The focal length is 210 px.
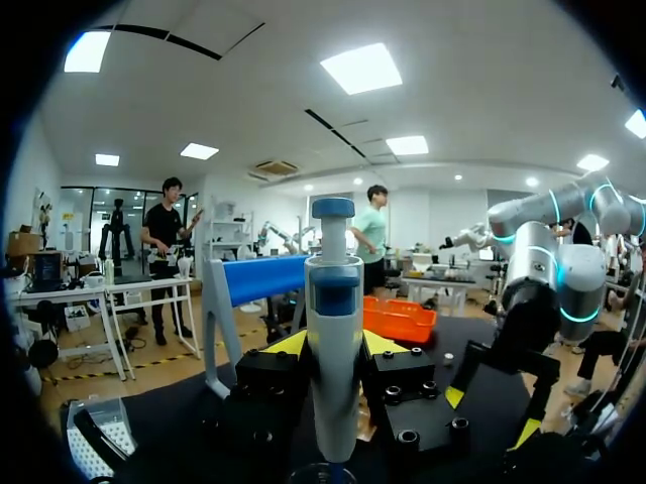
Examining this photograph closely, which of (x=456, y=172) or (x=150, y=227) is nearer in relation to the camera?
(x=150, y=227)

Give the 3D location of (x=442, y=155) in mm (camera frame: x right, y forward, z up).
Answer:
(1928, 3158, 1713)

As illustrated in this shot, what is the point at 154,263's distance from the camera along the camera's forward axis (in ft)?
4.819

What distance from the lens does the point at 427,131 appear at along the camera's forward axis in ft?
8.067

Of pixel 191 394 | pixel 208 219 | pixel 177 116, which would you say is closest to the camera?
pixel 191 394

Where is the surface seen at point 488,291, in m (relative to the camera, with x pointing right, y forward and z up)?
(3.533, 3.921, -0.900)

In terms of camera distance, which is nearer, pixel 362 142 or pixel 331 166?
pixel 362 142

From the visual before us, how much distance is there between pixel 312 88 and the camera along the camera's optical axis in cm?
173.7

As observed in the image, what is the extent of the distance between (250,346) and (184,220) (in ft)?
15.281

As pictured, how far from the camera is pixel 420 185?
475.9cm

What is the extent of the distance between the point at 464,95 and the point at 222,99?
2.651 meters

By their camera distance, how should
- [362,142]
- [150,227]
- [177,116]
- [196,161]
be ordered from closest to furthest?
[150,227], [177,116], [362,142], [196,161]

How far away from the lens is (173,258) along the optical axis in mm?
1559

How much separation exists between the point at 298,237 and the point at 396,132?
7.430 ft

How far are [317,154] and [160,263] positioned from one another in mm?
3089

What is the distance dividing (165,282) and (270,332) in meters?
0.921

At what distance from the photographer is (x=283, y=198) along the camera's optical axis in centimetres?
593.0

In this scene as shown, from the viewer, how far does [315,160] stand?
12.725 feet

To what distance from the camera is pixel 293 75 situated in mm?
1507

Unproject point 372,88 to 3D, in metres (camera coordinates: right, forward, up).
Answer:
(0.390, 1.629, 1.622)

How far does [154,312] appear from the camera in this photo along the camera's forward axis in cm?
146.7

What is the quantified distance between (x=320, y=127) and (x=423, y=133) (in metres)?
1.464

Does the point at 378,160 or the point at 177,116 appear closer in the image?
the point at 177,116
